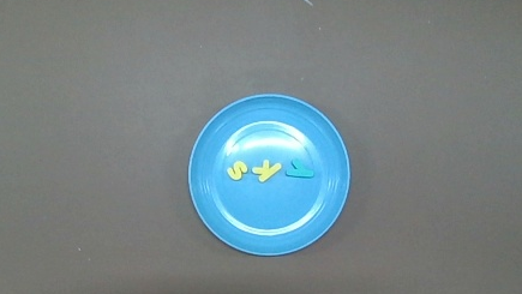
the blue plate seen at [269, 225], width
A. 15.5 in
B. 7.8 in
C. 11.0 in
B
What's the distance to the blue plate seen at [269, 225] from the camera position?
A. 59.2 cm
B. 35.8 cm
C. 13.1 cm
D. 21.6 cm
A
